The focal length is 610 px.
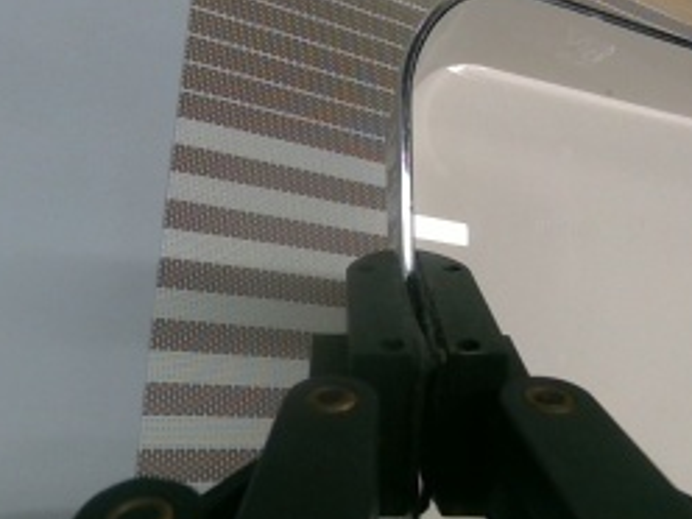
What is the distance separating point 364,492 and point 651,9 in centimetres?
43.4

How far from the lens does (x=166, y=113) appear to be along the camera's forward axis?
0.23 meters

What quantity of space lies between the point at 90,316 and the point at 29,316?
19mm

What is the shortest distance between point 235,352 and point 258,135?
0.09 meters

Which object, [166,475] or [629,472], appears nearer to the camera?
[629,472]

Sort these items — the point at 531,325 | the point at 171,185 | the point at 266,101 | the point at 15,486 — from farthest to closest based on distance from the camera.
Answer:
the point at 266,101, the point at 171,185, the point at 15,486, the point at 531,325

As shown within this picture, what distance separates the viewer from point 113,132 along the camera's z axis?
0.22 meters

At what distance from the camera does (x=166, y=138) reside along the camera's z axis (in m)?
0.23

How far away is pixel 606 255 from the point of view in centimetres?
17.9

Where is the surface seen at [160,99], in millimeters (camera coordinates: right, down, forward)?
(-72, -62, 235)

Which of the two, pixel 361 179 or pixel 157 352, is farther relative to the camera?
pixel 361 179

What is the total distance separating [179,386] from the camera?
21.6 centimetres

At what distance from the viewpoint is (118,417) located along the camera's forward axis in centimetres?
20.5

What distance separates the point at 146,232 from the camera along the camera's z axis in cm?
22.2

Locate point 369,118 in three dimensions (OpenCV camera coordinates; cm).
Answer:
(1.1, -6.4, 27.6)

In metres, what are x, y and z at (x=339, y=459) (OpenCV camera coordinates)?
(-0.001, 0.021, 0.062)

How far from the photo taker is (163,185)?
22.8cm

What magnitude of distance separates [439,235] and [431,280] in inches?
2.70

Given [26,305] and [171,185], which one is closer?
[26,305]

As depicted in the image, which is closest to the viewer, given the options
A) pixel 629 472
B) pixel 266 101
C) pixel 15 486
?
pixel 629 472

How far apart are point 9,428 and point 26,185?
0.08 meters

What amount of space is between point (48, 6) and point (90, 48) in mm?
20

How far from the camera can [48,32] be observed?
0.22m
